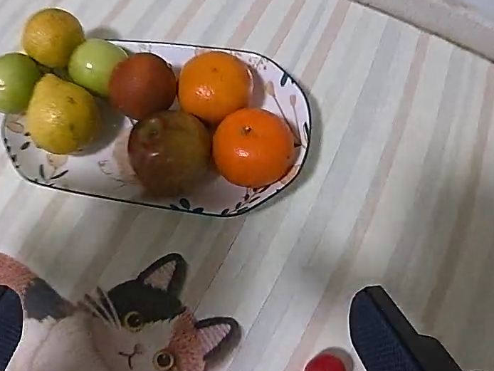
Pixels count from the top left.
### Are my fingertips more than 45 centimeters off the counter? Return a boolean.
False.

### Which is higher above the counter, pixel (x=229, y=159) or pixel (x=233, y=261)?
The one that's higher is pixel (x=229, y=159).

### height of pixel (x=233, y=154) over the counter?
Pixel (x=233, y=154) is 4.9 centimeters above the counter.

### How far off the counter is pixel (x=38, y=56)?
Pixel (x=38, y=56) is 6.1 centimeters above the counter.

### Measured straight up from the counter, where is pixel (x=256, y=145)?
Relative to the counter, the height of pixel (x=256, y=145) is 5.4 centimeters.

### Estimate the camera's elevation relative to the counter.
The lens's height over the counter is 33.5 centimeters.

